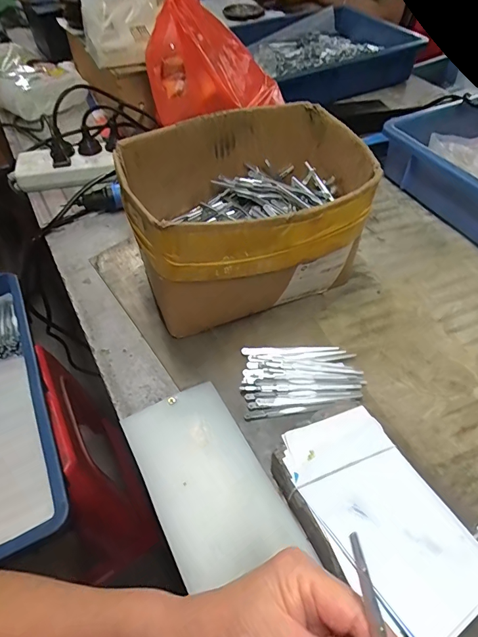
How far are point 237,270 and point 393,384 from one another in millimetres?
197

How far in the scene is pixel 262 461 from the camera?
14.07 inches

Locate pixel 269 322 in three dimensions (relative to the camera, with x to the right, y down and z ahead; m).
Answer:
(0.034, 0.004, 0.454)

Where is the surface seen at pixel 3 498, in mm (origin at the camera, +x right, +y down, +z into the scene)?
(-284, 217, 491)

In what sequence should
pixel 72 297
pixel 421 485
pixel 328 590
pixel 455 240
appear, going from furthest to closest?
pixel 455 240
pixel 72 297
pixel 421 485
pixel 328 590

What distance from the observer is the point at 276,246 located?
1.171 ft

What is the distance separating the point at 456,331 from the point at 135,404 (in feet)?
1.165

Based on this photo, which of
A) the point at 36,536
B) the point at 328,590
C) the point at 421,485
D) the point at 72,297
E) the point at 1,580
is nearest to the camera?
the point at 328,590

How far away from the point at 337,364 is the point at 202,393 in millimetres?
141

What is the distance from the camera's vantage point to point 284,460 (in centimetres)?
32.3

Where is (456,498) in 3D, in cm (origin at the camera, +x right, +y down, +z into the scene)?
(18.2, 15.1, 34.2)

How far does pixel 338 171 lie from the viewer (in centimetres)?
45.0

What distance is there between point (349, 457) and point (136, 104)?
0.655 metres

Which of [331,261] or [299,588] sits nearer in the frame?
[299,588]

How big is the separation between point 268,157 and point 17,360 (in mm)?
471

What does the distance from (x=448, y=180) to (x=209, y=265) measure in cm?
36.9

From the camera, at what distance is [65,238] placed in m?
0.567

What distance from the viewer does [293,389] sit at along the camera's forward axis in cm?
39.6

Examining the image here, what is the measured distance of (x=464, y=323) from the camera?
18.13 inches

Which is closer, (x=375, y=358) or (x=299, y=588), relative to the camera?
(x=299, y=588)

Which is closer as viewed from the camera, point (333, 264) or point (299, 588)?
point (299, 588)

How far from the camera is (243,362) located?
0.423m

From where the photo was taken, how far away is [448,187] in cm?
53.6
